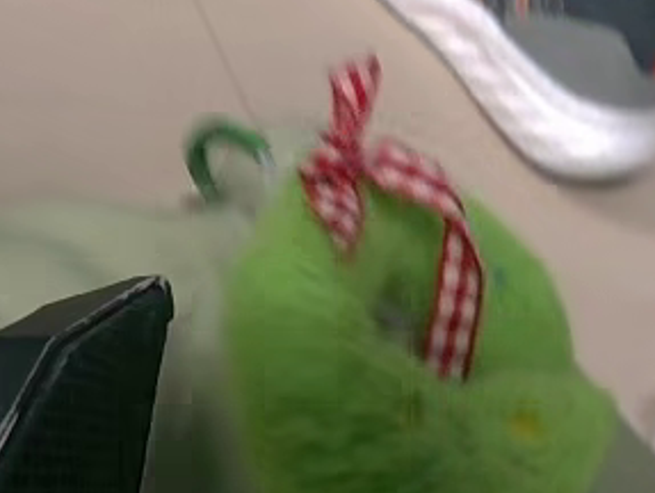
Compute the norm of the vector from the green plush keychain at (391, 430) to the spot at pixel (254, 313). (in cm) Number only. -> 2.3
